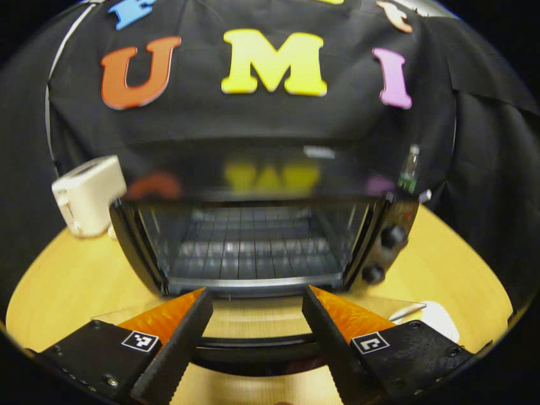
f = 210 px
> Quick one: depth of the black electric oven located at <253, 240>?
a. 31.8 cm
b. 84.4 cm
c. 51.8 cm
a. 31.8 cm
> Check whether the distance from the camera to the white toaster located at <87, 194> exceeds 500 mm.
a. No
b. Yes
a. No
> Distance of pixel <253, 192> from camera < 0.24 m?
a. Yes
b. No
a. Yes
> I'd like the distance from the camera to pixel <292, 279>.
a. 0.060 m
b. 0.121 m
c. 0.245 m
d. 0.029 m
c. 0.245 m
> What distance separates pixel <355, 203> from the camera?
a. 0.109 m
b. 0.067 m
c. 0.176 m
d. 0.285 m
c. 0.176 m
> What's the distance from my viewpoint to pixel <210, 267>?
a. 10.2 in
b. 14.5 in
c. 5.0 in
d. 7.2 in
a. 10.2 in
